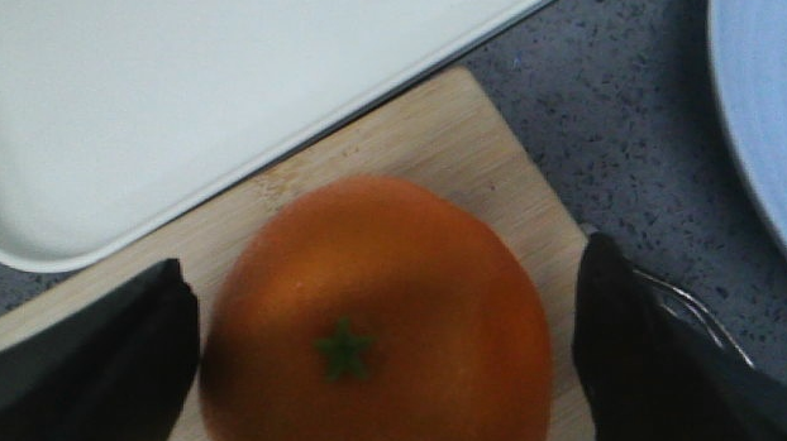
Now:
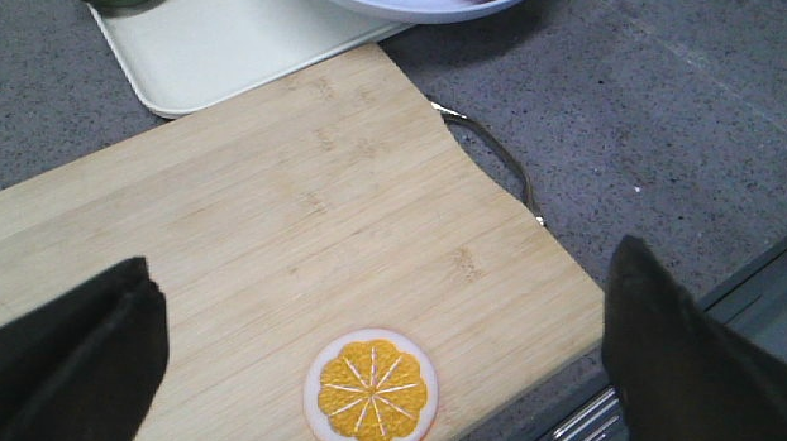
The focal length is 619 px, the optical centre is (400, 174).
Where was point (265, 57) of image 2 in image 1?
[228, 84]
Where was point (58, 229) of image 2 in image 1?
out of view
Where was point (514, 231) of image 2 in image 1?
out of view
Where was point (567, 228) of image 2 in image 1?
out of view
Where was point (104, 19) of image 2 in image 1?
out of view
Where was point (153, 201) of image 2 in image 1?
out of view
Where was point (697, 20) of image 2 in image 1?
out of view
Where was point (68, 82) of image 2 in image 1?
out of view
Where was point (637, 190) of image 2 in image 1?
out of view
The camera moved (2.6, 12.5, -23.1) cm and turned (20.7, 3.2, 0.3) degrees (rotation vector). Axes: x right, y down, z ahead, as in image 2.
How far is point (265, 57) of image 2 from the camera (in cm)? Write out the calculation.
In image 1: (228, 84)
Lens distortion: small
Corrected for the turn = (228, 84) rotated by (-20.7, -3.2, -0.3) degrees = (187, 312)
Parallax in y = 312 - 57 = 255 px
Pixels from centre = 312 - 174 = 138 px
Depth = (focal length * move down - pixels from centre * move ahead) / parallax = (619 * 12.5 - 138 * (-23.1)) / 255 = (7737.5 - (-3187.8)) / 255 = 10925.3 / 255 = 42.8 cm
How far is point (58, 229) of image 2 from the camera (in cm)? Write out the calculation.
In image 1: out of view, so can't triangulate
Depth by eye ~ 33.0 cm
